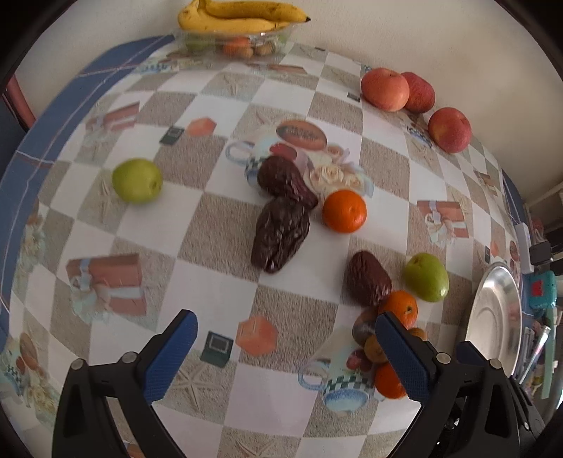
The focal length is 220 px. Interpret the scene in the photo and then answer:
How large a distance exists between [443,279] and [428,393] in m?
0.129

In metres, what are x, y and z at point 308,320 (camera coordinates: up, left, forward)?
(-0.053, -0.018, 0.154)

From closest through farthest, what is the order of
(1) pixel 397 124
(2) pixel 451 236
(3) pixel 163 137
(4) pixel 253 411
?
1. (4) pixel 253 411
2. (3) pixel 163 137
3. (2) pixel 451 236
4. (1) pixel 397 124

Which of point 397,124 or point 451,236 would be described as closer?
point 451,236

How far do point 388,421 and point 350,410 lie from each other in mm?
52

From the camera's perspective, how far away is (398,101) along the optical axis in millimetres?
209

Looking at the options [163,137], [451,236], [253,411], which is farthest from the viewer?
[451,236]

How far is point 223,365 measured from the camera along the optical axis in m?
0.133

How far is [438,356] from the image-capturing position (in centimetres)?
6.3

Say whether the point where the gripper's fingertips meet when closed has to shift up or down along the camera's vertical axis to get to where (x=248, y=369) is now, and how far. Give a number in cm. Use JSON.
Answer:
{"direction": "down", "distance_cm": 5.1}

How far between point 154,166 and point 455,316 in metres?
0.327

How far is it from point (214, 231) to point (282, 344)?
97 mm

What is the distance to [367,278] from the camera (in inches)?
5.62

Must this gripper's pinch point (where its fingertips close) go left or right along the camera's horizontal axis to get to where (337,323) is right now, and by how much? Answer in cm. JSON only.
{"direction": "right", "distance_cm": 4.1}

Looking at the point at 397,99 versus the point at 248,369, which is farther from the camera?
the point at 397,99

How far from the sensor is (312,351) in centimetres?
14.7

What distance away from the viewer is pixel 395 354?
8.2 cm

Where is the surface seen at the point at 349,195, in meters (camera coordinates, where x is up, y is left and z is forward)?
(0.039, -0.048, 0.153)

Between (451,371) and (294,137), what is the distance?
214 mm

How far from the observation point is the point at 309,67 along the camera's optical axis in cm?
24.3

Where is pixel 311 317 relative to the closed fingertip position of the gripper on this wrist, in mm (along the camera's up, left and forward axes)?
(-17, -20, 24)

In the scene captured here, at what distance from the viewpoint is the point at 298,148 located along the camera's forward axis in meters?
0.189

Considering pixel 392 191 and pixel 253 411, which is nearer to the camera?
pixel 253 411

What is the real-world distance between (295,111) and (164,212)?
6.61 inches

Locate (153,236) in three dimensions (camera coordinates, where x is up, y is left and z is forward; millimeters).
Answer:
(9, 102, 147)

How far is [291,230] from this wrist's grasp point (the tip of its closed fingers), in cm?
4.7

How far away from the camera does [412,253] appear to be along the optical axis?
0.610ft
